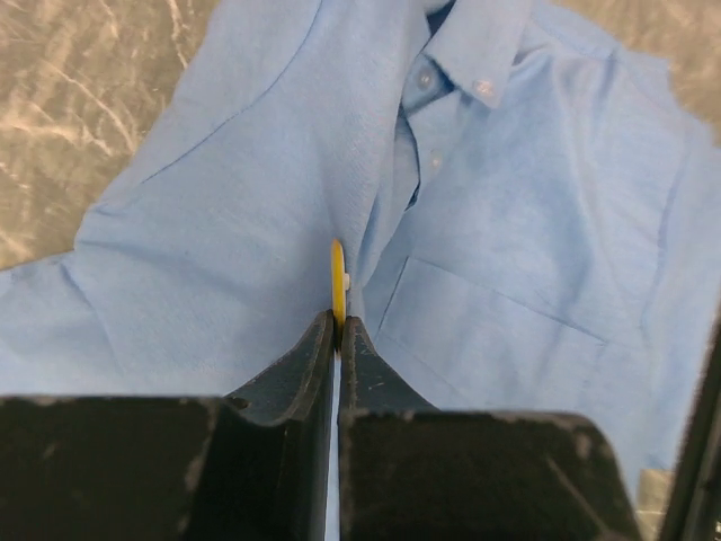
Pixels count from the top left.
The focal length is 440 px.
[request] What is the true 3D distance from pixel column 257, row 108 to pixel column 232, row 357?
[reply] roughly 11.4 cm
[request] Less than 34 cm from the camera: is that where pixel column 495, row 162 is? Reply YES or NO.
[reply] YES
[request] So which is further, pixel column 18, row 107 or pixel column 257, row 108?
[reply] pixel column 18, row 107
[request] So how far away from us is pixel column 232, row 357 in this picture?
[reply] roughly 19.9 cm
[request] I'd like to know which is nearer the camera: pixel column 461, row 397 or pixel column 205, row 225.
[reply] pixel column 205, row 225
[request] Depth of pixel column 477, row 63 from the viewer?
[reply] roughly 23.0 cm
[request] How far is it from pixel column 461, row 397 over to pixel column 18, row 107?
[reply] roughly 28.9 cm
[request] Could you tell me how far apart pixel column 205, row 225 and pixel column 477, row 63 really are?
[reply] roughly 16.1 cm
